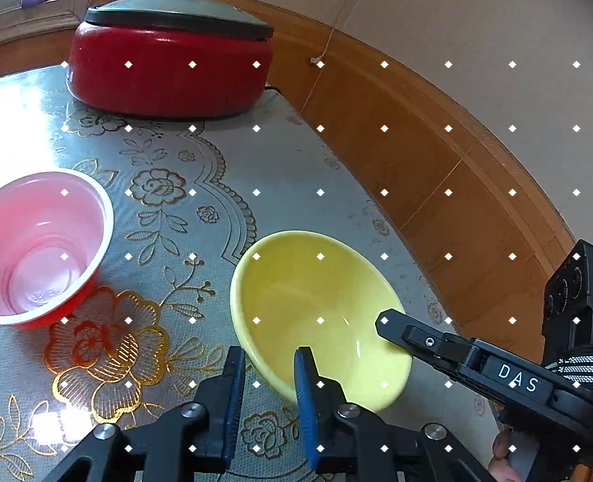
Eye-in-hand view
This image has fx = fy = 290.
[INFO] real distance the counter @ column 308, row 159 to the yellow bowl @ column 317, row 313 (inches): 10
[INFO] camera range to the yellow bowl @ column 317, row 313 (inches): 8
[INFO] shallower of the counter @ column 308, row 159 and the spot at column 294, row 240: spot at column 294, row 240
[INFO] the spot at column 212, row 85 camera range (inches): 13
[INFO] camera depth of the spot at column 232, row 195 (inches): 11
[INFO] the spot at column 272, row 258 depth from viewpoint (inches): 7
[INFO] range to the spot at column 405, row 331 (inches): 6
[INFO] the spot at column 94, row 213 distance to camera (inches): 6
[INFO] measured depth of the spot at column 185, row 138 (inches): 13
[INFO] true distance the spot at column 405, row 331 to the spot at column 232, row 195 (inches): 8
